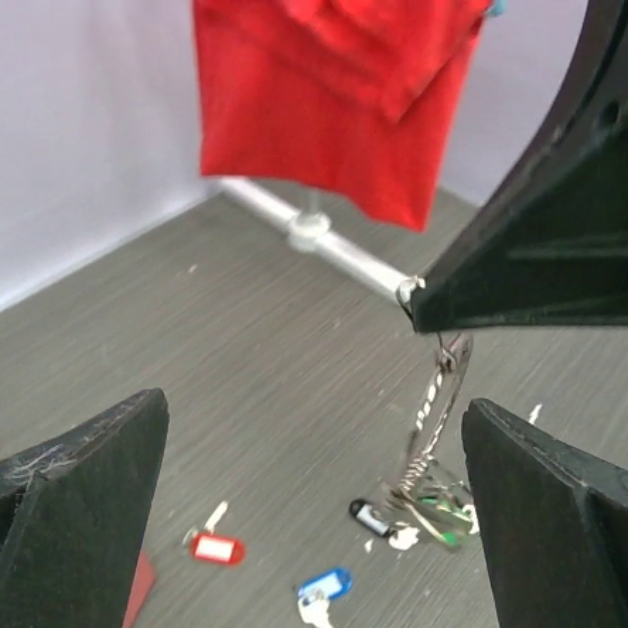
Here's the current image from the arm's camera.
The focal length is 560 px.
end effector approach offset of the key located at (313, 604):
4cm
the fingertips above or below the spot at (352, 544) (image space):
above
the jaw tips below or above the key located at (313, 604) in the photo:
above
